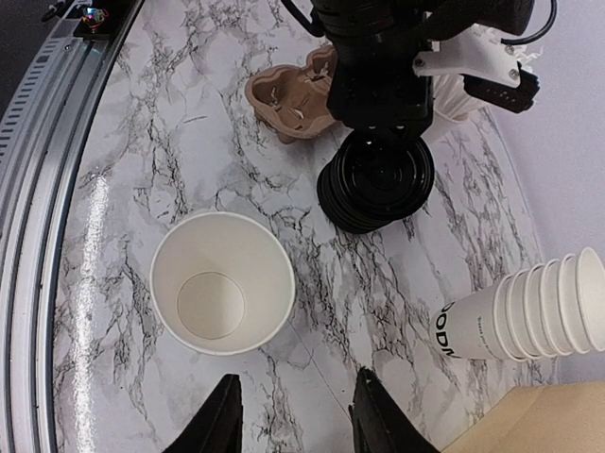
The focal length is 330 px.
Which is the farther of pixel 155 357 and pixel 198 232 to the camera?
pixel 155 357

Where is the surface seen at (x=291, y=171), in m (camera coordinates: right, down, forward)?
(-0.004, -0.060, 0.365)

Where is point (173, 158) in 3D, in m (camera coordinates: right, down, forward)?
(-0.129, -0.070, 0.325)

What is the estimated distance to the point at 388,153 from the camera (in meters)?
0.29

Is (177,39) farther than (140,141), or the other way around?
(177,39)

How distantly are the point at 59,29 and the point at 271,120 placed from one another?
1.259 feet

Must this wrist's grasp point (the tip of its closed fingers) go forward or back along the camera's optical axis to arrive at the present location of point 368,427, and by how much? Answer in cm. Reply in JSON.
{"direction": "back", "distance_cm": 1.8}

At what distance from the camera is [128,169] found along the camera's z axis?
11.94 inches

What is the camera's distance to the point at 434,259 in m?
0.39

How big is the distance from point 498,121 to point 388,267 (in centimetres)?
50.7

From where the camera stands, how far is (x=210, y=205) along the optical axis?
31.9 cm

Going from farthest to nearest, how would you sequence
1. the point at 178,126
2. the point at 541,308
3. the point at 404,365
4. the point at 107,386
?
the point at 178,126, the point at 404,365, the point at 107,386, the point at 541,308

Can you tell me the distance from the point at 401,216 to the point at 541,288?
0.459ft

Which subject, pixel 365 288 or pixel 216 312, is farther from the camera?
pixel 365 288

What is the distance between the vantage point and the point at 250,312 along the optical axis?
0.900ft

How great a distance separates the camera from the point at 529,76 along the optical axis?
16.4cm

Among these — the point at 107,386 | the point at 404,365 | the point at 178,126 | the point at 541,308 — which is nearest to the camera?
the point at 541,308

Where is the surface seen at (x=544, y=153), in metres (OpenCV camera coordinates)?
(0.485, -0.138, 0.496)

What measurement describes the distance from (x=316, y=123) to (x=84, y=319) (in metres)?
0.31

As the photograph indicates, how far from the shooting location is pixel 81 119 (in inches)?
12.11

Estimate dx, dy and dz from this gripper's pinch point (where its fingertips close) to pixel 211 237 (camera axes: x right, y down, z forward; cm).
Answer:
(-5.9, -4.3, 12.9)

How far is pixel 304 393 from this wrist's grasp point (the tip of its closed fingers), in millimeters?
212

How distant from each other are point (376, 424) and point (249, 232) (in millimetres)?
160

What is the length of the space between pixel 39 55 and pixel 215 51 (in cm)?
26.3

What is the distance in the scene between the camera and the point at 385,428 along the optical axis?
62 millimetres

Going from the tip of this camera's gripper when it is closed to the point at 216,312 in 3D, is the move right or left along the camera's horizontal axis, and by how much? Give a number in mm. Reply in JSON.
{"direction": "left", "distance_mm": 71}

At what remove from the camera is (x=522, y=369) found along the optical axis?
37.1 cm
